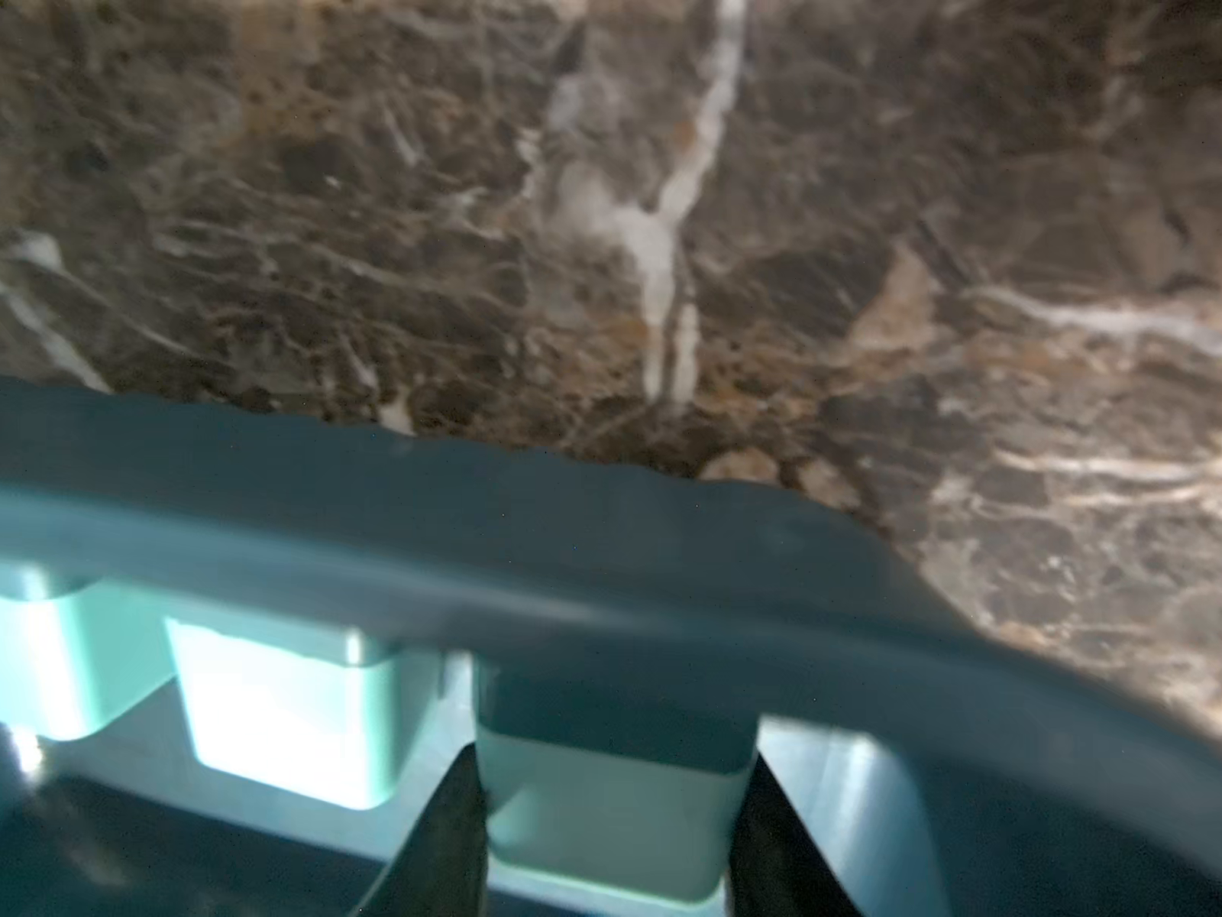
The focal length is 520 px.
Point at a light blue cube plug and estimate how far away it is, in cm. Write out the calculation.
Position in the image: (606, 802)
Edges: (477, 765), (735, 820)
Size in the image = sqrt((735 - 477)**2 + (820 - 765)**2) = 264 px
Actual size ~ 3.7 cm
Distance from the camera = focal length * actual size / size in the image = 520 * 3.7 / 264 = 7.3 cm
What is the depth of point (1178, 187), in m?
0.069
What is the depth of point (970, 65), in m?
0.070
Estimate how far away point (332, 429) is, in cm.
9.4
